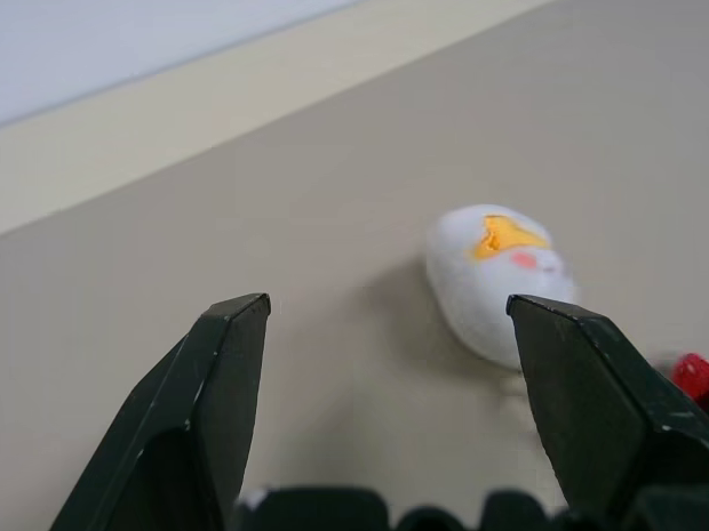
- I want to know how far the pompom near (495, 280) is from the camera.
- 15.6 centimeters
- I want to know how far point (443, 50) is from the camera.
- 35.2 centimeters
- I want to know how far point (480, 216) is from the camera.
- 17.5 centimeters
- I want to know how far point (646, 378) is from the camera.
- 6.6 centimeters
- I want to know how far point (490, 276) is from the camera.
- 15.7 centimeters
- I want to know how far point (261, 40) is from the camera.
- 39.3 centimeters
